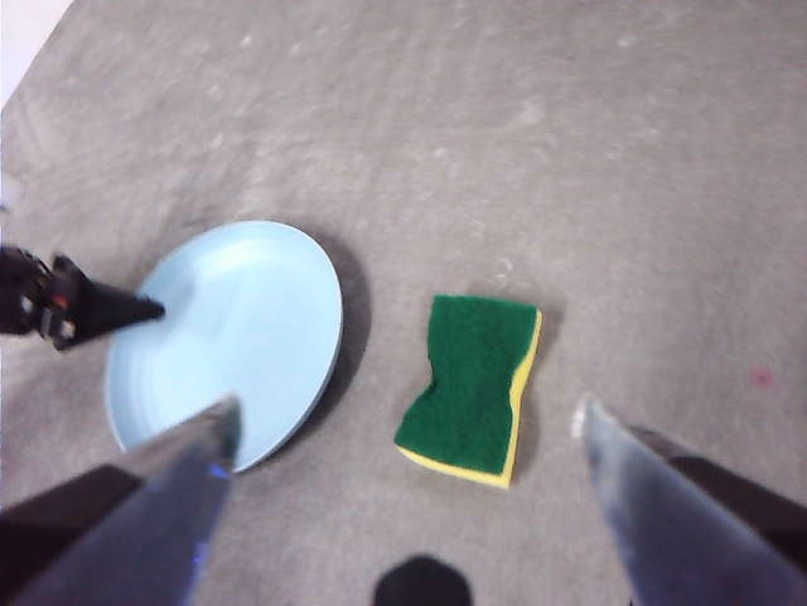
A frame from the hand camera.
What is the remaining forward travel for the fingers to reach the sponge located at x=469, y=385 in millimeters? 168 mm
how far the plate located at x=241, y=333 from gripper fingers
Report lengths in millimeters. 335 mm
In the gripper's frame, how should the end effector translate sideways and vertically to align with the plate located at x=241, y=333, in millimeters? left by 132 mm, then down by 110 mm
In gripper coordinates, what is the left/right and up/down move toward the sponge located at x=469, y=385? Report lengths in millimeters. right by 32 mm, then down by 89 mm
